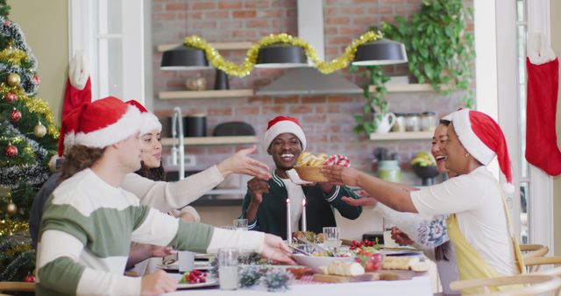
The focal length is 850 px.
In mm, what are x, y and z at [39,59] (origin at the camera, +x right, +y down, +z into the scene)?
(-1301, -476, 4602)

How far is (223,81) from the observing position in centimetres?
761

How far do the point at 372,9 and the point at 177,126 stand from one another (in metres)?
2.07

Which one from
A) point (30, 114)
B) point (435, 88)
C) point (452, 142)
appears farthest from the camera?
point (435, 88)

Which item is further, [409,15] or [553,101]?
[409,15]

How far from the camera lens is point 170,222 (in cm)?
265

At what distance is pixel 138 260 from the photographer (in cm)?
303

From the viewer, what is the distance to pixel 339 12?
302 inches

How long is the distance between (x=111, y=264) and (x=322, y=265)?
2.36 feet

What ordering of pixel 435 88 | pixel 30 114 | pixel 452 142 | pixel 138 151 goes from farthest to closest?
pixel 435 88, pixel 30 114, pixel 452 142, pixel 138 151

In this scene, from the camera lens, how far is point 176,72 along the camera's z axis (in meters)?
7.81

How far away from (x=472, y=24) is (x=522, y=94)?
1.23 m

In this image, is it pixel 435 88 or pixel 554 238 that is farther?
pixel 435 88

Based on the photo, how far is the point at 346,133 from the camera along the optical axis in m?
7.75

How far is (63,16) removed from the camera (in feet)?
15.1

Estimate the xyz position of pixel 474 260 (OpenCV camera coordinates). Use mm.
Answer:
(673, 390, 2949)

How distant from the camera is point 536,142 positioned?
4297 millimetres

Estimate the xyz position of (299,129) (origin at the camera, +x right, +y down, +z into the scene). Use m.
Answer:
(0.10, -0.10, 4.36)

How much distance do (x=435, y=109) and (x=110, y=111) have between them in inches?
215

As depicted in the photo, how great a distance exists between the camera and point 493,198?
2.96 meters

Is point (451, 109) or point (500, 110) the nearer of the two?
point (500, 110)

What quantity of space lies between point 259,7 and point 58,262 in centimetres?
575

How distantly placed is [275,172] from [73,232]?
198cm
